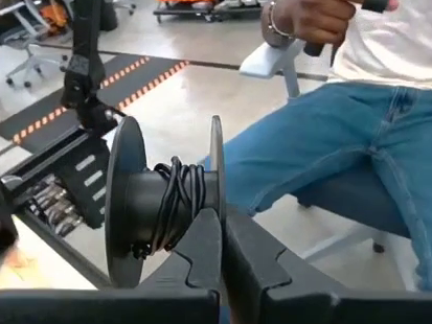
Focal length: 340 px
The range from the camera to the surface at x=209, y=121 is 207 centimeters.
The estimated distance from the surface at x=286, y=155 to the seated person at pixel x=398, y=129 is 24 centimeters.
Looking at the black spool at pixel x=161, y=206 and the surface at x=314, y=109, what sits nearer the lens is the black spool at pixel x=161, y=206.
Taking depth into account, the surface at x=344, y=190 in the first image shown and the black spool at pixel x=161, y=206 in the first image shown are 72 centimeters apart.
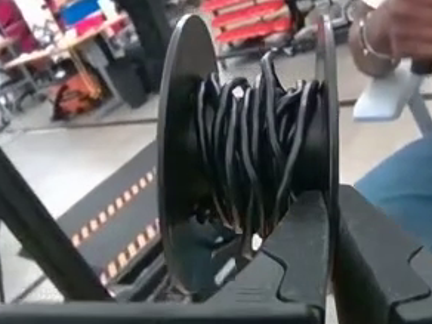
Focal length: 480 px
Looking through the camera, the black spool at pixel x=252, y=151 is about 12 centimeters away.
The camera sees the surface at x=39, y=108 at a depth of 551 centimeters.
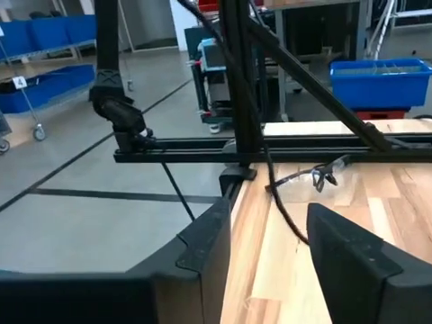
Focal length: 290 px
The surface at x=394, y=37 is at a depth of 424 centimeters.
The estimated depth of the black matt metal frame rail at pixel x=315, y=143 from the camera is 52 centimeters.
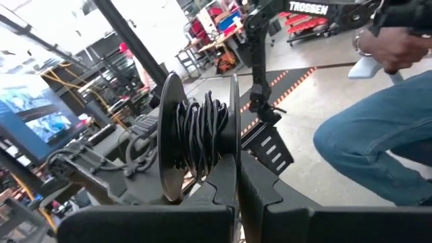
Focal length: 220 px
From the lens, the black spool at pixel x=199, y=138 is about 12 centimeters away.
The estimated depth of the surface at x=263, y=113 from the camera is 82 centimeters.
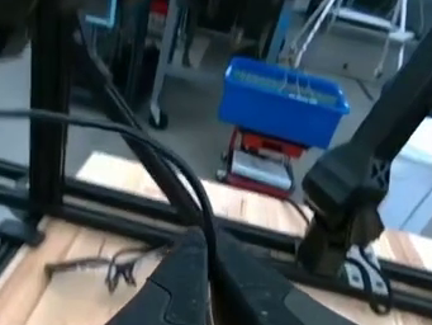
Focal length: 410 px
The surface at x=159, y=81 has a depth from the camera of 247 centimeters.
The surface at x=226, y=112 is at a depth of 194 centimeters.
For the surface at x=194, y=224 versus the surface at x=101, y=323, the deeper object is the surface at x=194, y=224.
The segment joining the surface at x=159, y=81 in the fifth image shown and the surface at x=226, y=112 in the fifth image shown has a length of 69 centimeters.
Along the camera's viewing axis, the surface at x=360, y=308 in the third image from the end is 6 centimeters out.
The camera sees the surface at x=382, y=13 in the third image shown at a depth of 361 centimeters.
